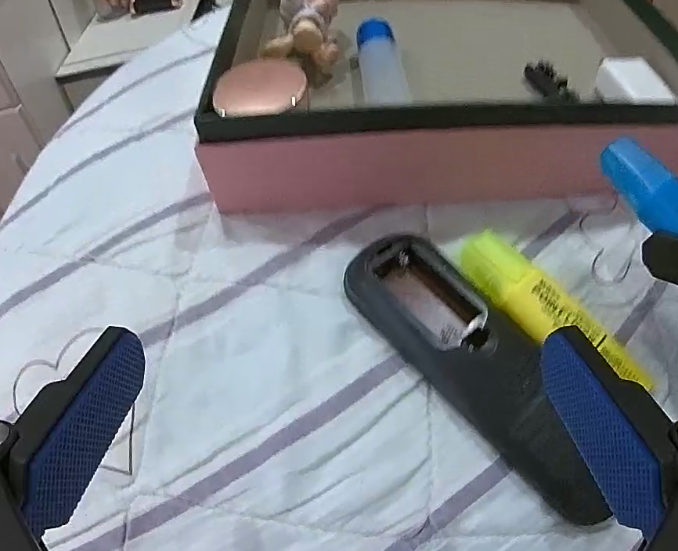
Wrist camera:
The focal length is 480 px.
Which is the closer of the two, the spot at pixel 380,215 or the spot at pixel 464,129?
spot at pixel 464,129

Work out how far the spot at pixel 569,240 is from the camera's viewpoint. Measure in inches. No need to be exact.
8

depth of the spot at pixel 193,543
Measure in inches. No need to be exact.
6

